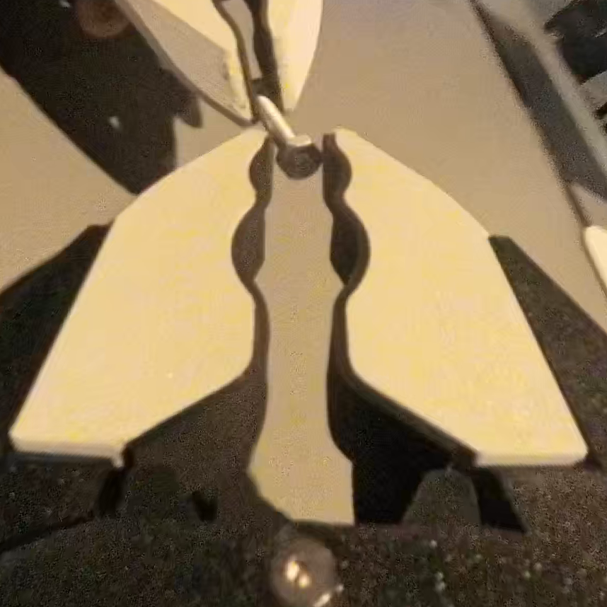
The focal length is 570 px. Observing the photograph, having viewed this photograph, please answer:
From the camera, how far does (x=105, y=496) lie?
67 millimetres

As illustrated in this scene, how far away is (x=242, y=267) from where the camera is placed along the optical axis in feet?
0.332

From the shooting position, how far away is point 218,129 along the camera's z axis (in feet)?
0.764

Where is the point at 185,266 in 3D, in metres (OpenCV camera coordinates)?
(-0.018, -0.007, 0.086)

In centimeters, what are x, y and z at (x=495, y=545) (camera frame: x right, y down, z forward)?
(1.7, 2.0, 5.7)

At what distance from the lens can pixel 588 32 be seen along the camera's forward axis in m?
3.761

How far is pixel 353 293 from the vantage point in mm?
84

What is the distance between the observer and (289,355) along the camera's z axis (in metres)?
0.206

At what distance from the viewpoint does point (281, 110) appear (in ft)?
0.493

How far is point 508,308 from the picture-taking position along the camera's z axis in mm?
82

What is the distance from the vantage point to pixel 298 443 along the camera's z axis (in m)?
0.195

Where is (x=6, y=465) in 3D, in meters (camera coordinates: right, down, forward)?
(-0.031, 0.016, 0.065)
